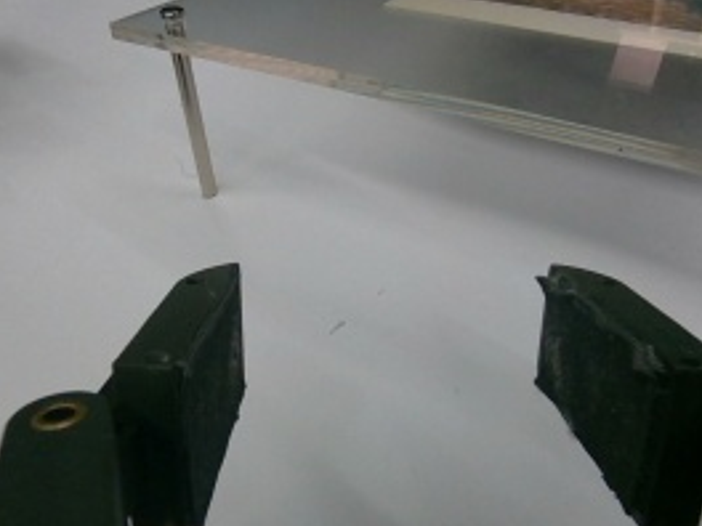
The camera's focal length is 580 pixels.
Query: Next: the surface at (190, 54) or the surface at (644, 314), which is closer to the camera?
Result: the surface at (644, 314)
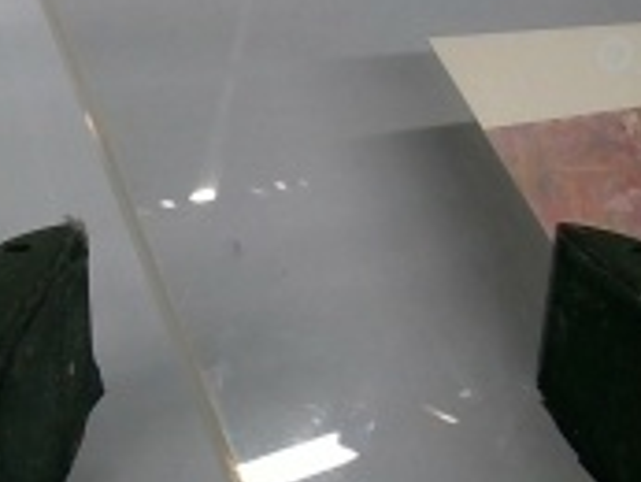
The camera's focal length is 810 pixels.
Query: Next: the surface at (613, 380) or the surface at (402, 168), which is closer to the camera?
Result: the surface at (613, 380)
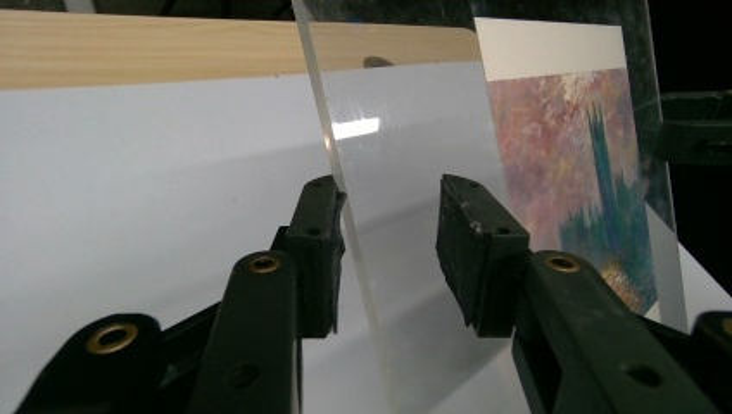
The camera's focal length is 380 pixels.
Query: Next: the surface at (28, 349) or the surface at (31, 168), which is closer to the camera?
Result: the surface at (28, 349)
